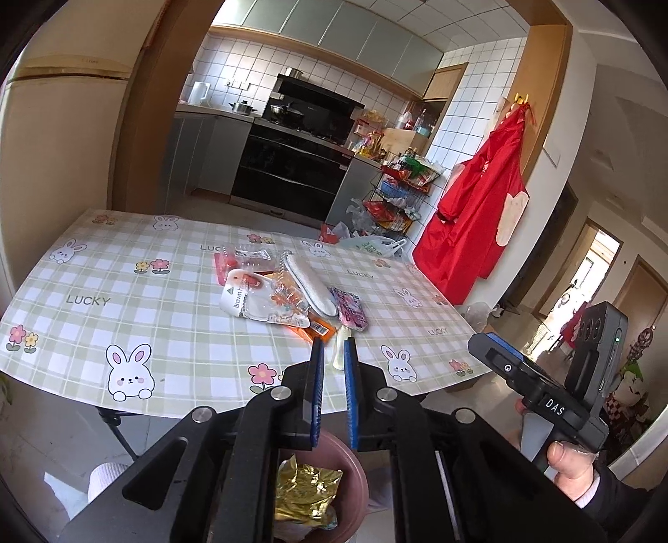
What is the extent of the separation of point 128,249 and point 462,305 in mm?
1364

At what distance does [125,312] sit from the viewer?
1.039 feet

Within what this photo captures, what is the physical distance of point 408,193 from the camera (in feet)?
5.609

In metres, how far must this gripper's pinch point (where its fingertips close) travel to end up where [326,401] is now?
0.271

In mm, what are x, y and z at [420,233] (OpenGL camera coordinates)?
(628, 313, -1736)

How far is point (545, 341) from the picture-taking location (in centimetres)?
307.4

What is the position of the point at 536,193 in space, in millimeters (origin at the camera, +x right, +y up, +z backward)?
(1022, 422, -929)

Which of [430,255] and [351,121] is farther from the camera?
[351,121]

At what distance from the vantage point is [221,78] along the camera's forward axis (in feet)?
6.038

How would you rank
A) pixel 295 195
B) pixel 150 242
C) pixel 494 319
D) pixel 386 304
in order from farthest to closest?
pixel 494 319, pixel 295 195, pixel 386 304, pixel 150 242

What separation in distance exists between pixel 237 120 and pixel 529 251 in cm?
227.6

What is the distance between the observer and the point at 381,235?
1.862 meters

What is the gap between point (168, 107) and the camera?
68.6 centimetres

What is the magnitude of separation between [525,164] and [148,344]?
1.407 m

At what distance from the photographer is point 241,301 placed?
1.429 feet

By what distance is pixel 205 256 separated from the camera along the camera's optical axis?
21.14 inches

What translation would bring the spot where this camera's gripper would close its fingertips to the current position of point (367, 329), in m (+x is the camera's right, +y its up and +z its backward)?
(0.078, -0.079, -0.423)

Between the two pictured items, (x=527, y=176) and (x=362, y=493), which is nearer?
(x=362, y=493)

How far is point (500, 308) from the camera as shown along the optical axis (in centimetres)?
261.7

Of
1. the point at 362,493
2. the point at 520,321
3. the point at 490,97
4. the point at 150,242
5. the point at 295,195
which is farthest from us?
the point at 520,321

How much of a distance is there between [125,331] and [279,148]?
6.619ft

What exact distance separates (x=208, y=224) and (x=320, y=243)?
370 mm

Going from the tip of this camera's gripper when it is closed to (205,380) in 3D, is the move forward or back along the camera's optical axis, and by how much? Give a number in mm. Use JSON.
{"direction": "forward", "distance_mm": 171}

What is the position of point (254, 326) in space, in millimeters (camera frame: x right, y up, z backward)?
(-136, -84, -428)

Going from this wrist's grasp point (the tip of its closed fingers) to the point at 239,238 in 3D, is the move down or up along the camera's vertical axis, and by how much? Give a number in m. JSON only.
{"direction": "up", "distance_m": 0.143}

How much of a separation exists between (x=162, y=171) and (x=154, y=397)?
1301mm

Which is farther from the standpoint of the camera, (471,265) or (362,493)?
(471,265)
